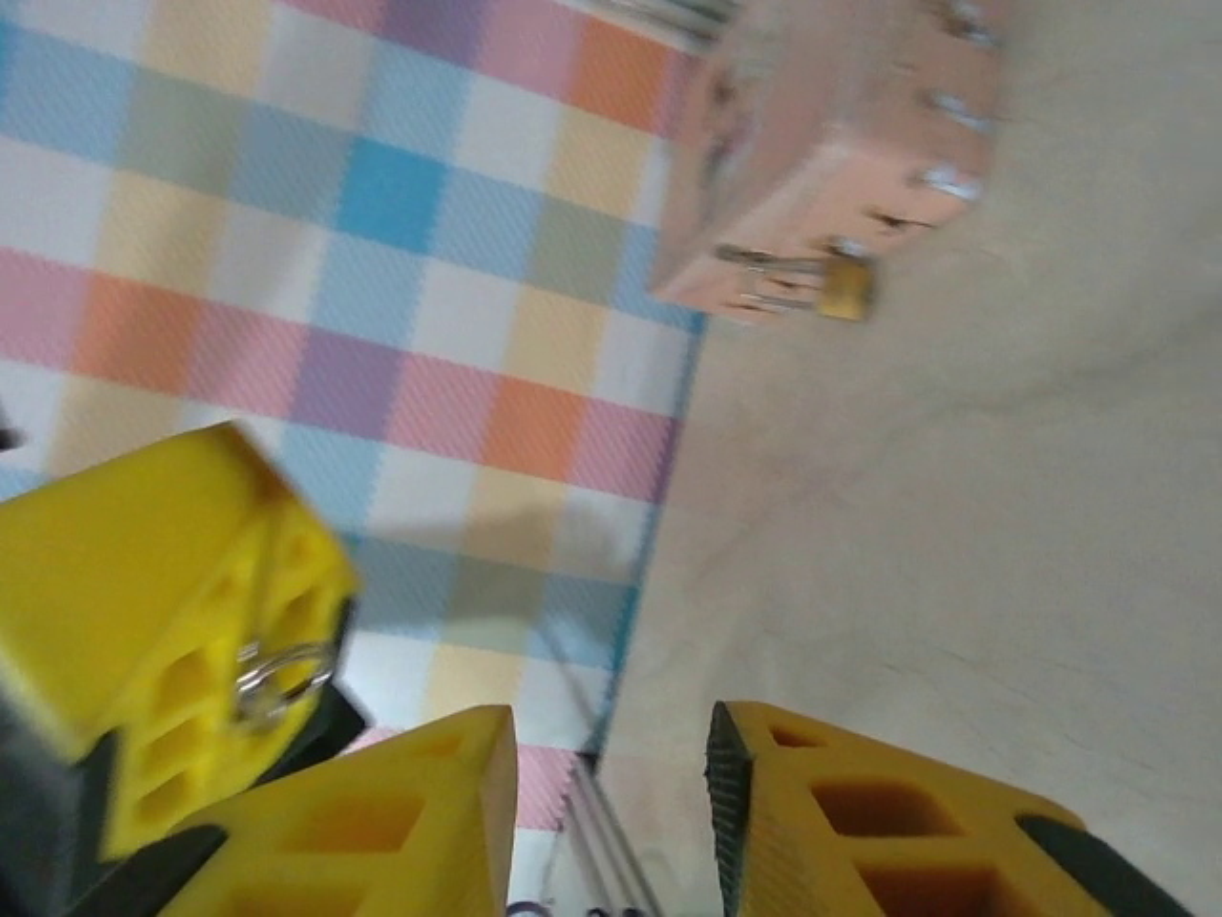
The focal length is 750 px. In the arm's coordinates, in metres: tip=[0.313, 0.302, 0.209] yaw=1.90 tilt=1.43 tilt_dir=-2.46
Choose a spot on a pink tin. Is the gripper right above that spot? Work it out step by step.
Pink tin: pixel (833, 138)
Where the gripper would land: right of the image
Offset right in the image ≈ -0.016 m
Offset up in the image ≈ 0.295 m
Image right, in the arm's axes = (cos(yaw), sin(yaw)) = (cos(1.90), sin(1.90)) = (-0.323, 0.946)
Image up, in the arm's axes = (-sin(yaw), cos(yaw)) = (-0.946, -0.323)
Move = offset right × image right + offset up × image up = -0.016 × (-0.323, 0.946) + 0.295 × (-0.946, -0.323) = (-0.274, -0.110) m
Goal = tip + move = (0.313, 0.302) + (-0.274, -0.110) = (0.039, 0.192) m
Distance to move = √((-0.274)² + (-0.110)²) = 0.295 m
Lined up (within 0.02 m)? 0.295 ≥ 0.02, so no
